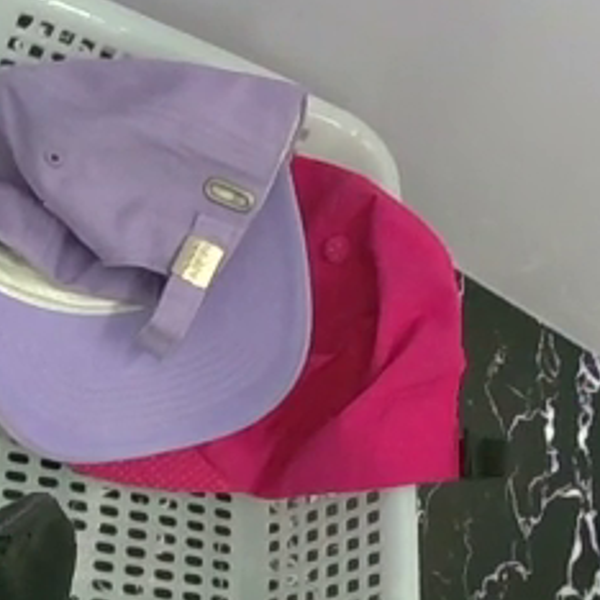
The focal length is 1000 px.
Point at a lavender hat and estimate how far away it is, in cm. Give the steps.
Position in the image: (106, 216)
Endpoints: (105, 63), (115, 457)
Apparent size = sqrt((115 - 105)**2 + (457 - 63)**2) = 394 px
Physical size ~ 18.6 cm
Distance = focal length * physical size / apparent size = 1000 * 18.6 / 394 = 47.2 cm
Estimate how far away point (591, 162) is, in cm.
62.0
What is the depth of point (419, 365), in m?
0.49
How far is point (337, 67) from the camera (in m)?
0.59
